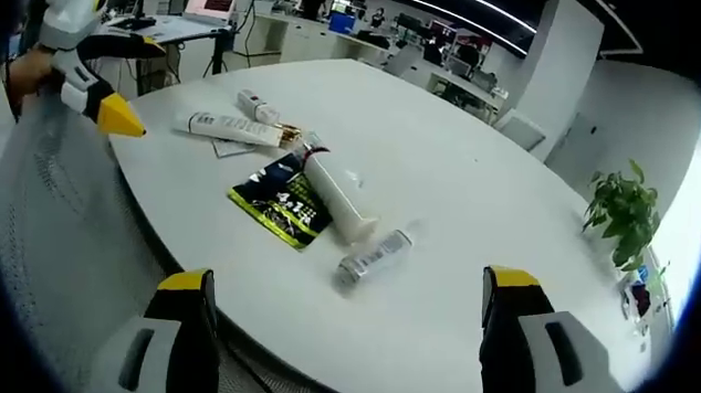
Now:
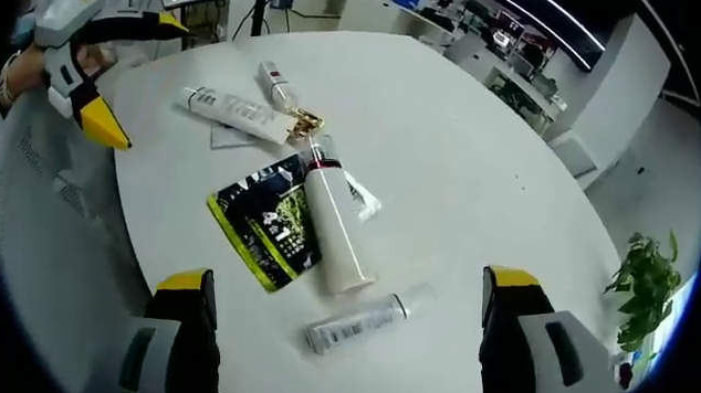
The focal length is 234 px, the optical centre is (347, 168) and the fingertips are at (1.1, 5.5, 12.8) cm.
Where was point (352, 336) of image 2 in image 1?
[376, 260]
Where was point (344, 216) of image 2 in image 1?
[343, 181]
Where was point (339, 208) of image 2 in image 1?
[338, 176]
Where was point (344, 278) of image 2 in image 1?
[355, 222]
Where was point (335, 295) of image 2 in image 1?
[351, 243]
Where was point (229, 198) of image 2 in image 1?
[244, 189]
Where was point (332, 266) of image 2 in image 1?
[342, 219]
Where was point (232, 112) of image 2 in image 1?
[231, 127]
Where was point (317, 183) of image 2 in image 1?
[314, 165]
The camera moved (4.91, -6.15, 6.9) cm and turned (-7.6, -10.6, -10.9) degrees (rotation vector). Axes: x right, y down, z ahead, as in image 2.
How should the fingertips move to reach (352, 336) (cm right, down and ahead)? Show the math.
In image 1: (376, 260)
Lens distortion: too large to triangulate
Depth by eye ≈ 14.7 cm
Right of the camera ≈ 0.3 cm
Down from the camera ≈ 13.0 cm
From the fingertips = (right, down, depth) - fingertips = (0.3, 13.0, 14.7) - (1.1, 5.5, 12.8) = (-0.8, 7.5, 1.9) cm
Would closing now pinch that exact spot? no
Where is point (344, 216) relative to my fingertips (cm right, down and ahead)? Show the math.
In image 1: (343, 181)
Lens distortion: small
Without the rotation = (343, 181) rotated by (7.6, 10.6, 10.9) degrees = (387, 153)
Disparity in y = 153 - 216 = -63 px
Pixels from centre = 153 - 168 = -15 px
Depth = (focal length · move down - pixels from centre · move ahead) / disparity = (234 · (-6.15) - (-15) · 6.9) / (-63) = (-1439.1 - (-103.5)) / (-63) = -1335.6 / (-63) = 21.2 cm
Right of the camera = (x - centre x) · depth / focal length = (344 - 347) · 21.2 / 234 = -0.3 cm
Down from the camera = (y - centre y) · depth / focal length = (216 - 168) · 21.2 / 234 = 4.3 cm
From the fingertips = (right, down, depth) - fingertips = (-0.3, 4.3, 21.2) - (1.1, 5.5, 12.8) = (-1.4, -1.2, 8.4) cm
Would closing now pinch that exact spot? no
